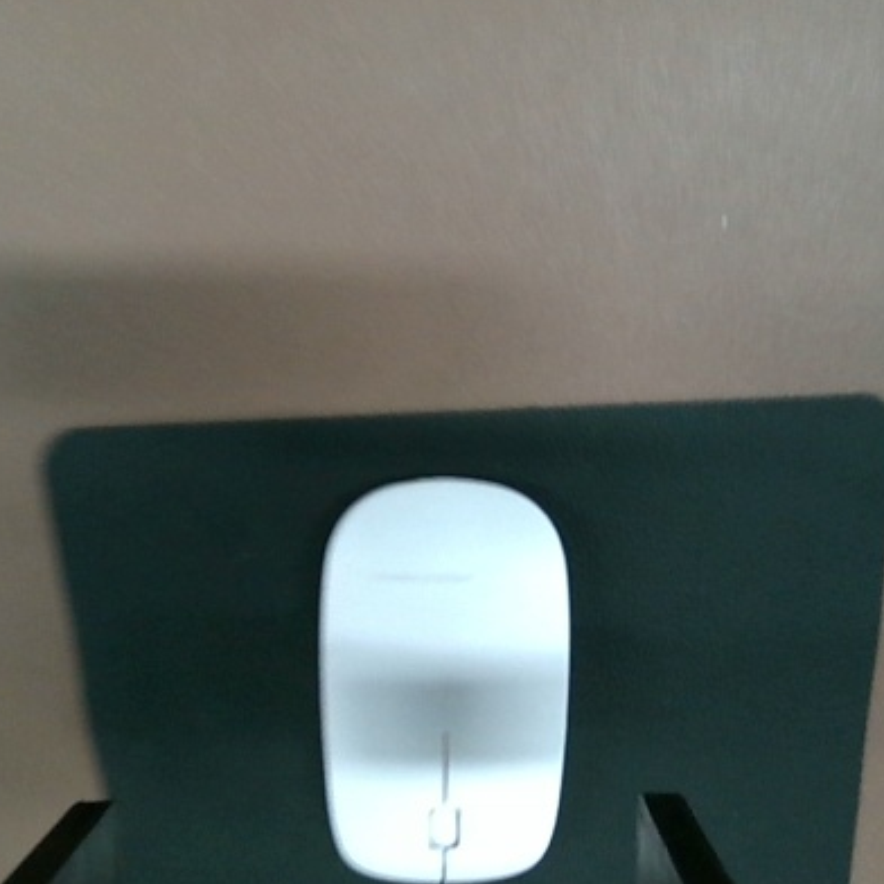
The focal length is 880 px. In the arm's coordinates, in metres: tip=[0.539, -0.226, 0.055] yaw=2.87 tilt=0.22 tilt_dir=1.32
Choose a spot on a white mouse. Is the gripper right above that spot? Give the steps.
White mouse: pixel (443, 679)
Spot straight below the gripper: (396, 678)
Gap right in the picture ~ 0.012 m
Gap up in the picture ~ -0.001 m
Picture right, in the arm's axes = (cos(yaw), sin(yaw)) = (cos(2.87), sin(2.87)) = (-0.963, 0.268)
Picture up, in the arm's axes = (-sin(yaw), cos(yaw)) = (-0.268, -0.963)
Move = gap right * picture right + gap up * picture up = 0.012 * (-0.963, 0.268) + (-0.001) * (-0.268, -0.963) = (-0.011, 0.004) m
Goal = tip + move = (0.539, -0.226) + (-0.011, 0.004) = (0.528, -0.222) m
Distance to move = sqrt((-0.011)**2 + 0.004**2) = 0.012 m
Lined up (within 0.02 m)? 0.012 < 0.02, so yes
